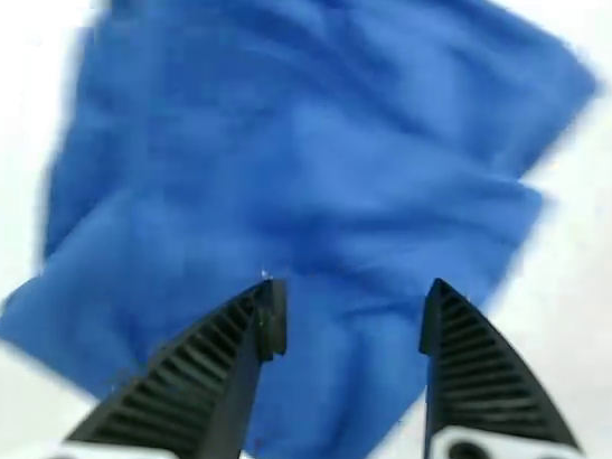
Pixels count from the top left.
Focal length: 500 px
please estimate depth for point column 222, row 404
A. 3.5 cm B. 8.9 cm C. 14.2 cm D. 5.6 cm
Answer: B.
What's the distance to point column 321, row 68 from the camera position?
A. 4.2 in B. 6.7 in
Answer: B.
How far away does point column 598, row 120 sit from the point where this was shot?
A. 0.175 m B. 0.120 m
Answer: A.
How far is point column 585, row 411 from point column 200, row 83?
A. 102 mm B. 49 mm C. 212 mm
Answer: C.
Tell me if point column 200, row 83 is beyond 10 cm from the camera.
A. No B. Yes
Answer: B.
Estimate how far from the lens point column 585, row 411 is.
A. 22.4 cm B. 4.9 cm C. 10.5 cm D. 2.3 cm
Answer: A.
